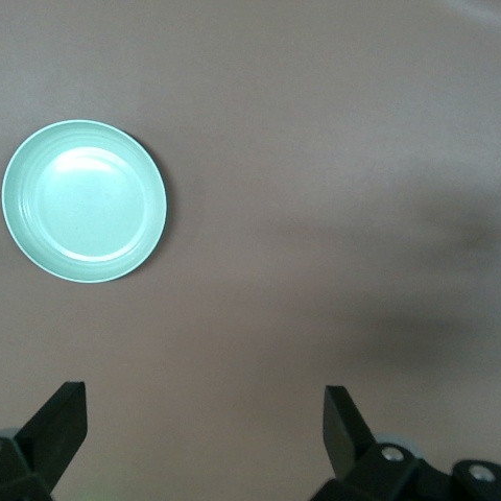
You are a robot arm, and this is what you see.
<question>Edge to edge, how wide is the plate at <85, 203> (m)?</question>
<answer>Somewhere near 0.198 meters.</answer>
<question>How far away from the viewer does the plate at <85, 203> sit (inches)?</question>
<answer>That's 20.2 inches.</answer>
